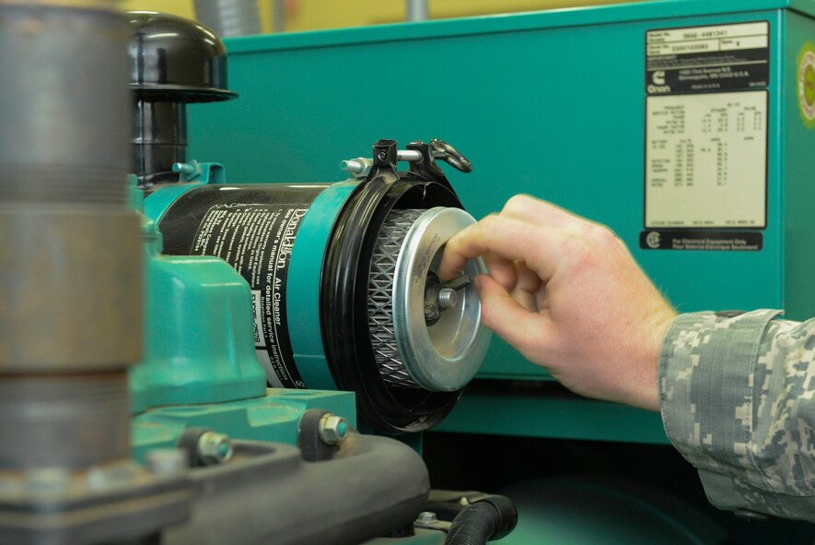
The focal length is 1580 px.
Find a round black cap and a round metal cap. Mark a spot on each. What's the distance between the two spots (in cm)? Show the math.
Round black cap: at (176, 60), depth ≈ 107.1 cm
Round metal cap: at (454, 325), depth ≈ 100.1 cm
Offset across the image ≈ 25.7 cm
Depth offset = 107.1 - 100.1 = 7.0 cm
Total distance = √(offset across the image² + depth offset²) = √(25.7² + 7.0²) = 26.6 cm
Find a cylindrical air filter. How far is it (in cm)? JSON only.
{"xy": [344, 287], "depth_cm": 93.9}
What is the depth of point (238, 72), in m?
1.31
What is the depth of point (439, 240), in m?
0.95
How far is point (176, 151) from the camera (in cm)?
113.1
